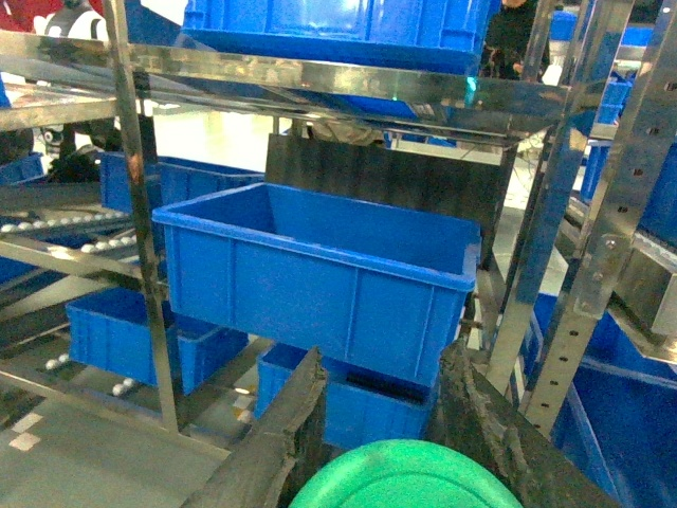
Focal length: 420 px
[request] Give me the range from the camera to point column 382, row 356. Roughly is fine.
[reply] Roughly 58cm.
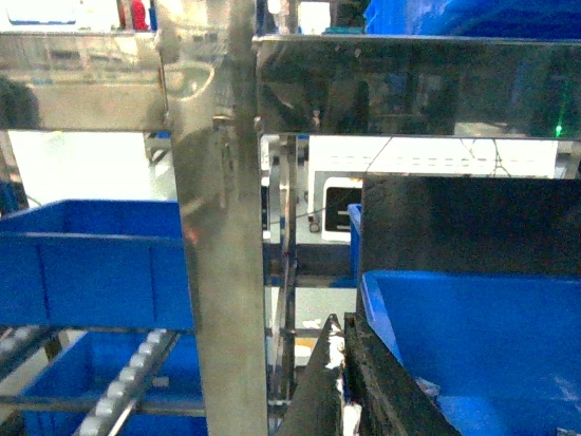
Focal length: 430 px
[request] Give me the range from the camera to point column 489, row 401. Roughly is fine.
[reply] Roughly 51cm.
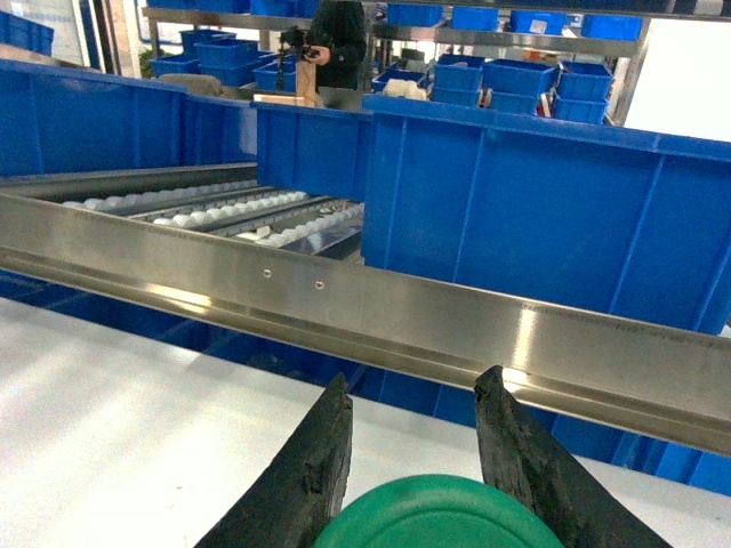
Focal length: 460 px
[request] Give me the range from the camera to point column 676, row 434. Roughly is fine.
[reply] Roughly 39cm.
